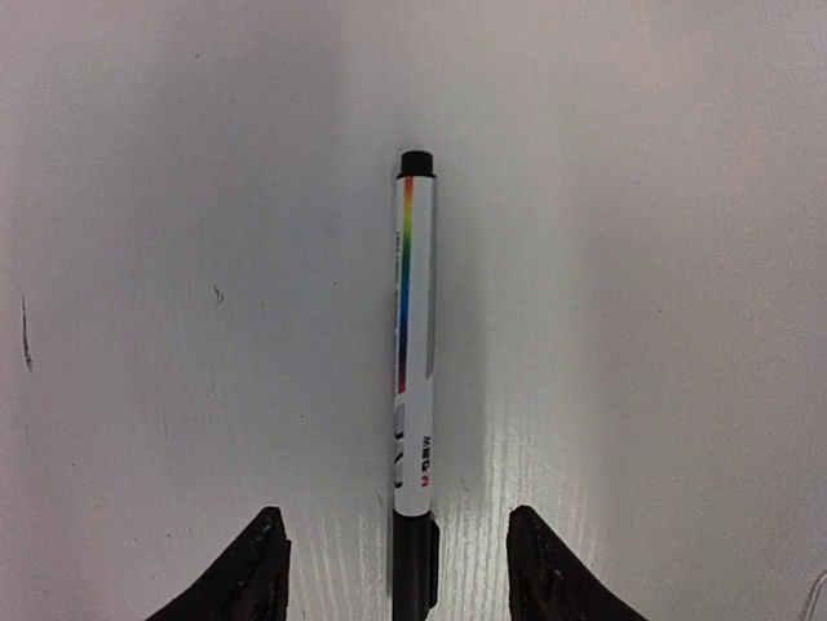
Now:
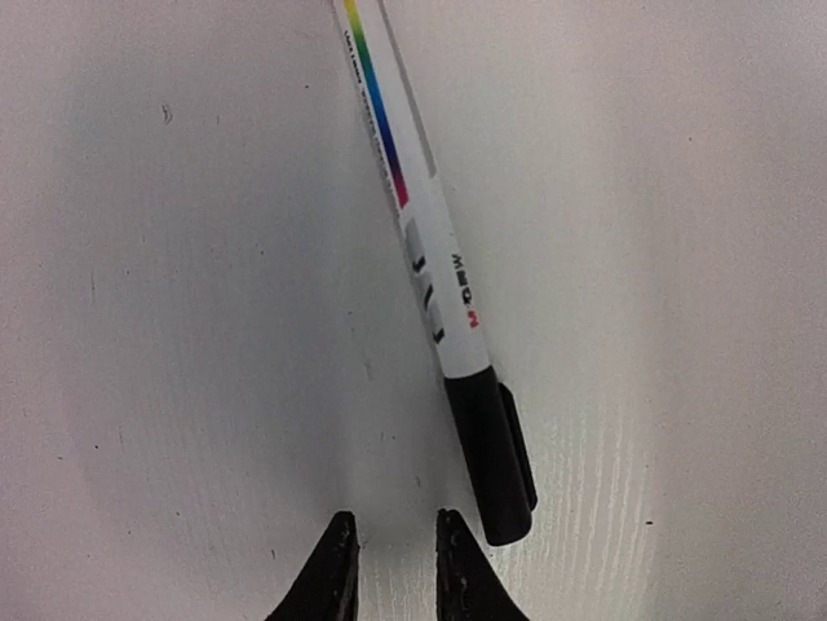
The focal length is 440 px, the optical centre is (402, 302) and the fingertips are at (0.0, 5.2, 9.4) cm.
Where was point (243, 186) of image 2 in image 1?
[283, 365]
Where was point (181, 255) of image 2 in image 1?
[237, 411]
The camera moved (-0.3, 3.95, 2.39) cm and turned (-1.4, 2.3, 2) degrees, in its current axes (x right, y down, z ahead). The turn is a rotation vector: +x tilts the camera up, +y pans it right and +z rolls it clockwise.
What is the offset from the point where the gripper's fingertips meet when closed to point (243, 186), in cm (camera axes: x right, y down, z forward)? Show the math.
Same point in image 1: (283, 365)
Lens distortion: small
With the camera's turn undone = (283, 365) rotated by (1.4, -2.3, -2) degrees = (266, 359)
Parallax in y = 359 - 186 = 173 px
Pixels from centre = 359 - 302 = 57 px
Depth = (focal length * move down - pixels from centre * move ahead) / parallax = (440 * 3.95 - 57 * 2.39) / 173 = (1738 - 136.23) / 173 = 1601.77 / 173 = 9.3 cm
Right of the camera ~ -3.6 cm
Down from the camera ~ -2.6 cm
From the fingertips = (right, down, depth) - fingertips = (-3.6, -2.6, 9.3) - (0.0, 5.2, 9.4) = (-3.6, -7.8, -0.1) cm
Between the fingers? no
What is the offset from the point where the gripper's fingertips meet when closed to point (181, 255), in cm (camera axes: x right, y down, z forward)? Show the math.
Same point in image 1: (237, 411)
Lens distortion: too large to triangulate
Depth ~ 9.1 cm
Right of the camera ~ -5.0 cm
Down from the camera ~ -1.1 cm
From the fingertips = (right, down, depth) - fingertips = (-5.0, -1.1, 9.1) - (0.0, 5.2, 9.4) = (-5.0, -6.3, -0.3) cm
Between the fingers? no
